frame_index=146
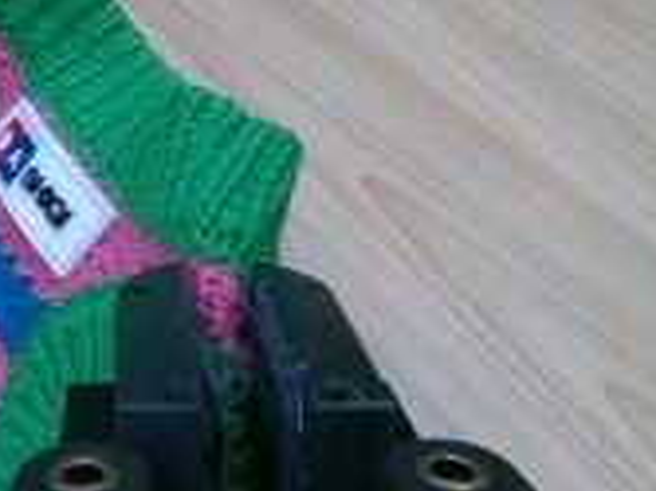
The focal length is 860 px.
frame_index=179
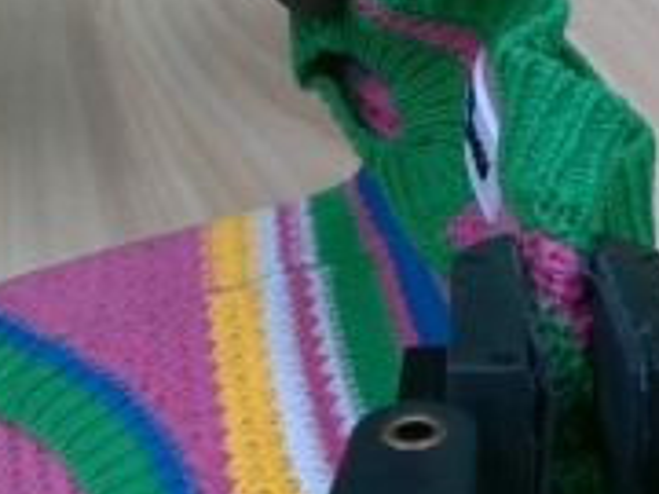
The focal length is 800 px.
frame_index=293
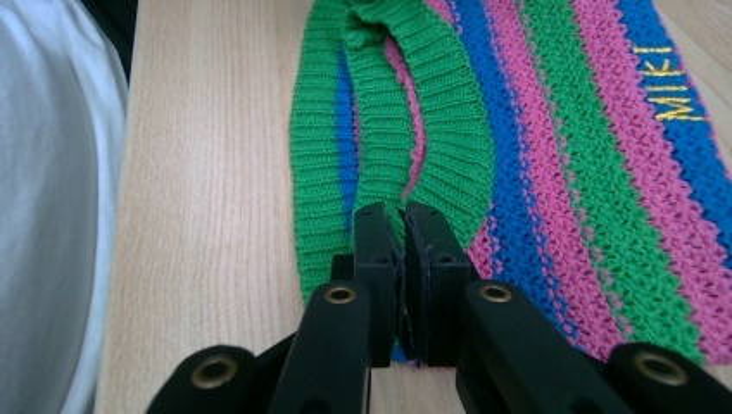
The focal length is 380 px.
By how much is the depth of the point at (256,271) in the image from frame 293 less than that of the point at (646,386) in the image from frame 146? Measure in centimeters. 8.4 centimetres
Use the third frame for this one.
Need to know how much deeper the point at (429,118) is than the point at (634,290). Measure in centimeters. 3.0 centimetres
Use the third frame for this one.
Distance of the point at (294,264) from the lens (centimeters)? 11.6 centimetres
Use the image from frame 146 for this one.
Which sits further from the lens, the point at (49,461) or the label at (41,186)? The label at (41,186)
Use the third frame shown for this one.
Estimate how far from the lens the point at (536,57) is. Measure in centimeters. 14.6 centimetres
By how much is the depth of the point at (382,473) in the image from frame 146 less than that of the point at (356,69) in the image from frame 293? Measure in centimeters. 6.8 centimetres
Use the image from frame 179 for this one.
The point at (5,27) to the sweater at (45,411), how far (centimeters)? 18.2 centimetres
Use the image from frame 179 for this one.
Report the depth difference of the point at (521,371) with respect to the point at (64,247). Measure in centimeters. -18.8 centimetres
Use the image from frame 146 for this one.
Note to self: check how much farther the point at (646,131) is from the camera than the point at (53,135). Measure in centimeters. 10.6 centimetres
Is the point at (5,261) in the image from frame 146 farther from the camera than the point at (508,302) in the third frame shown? Yes
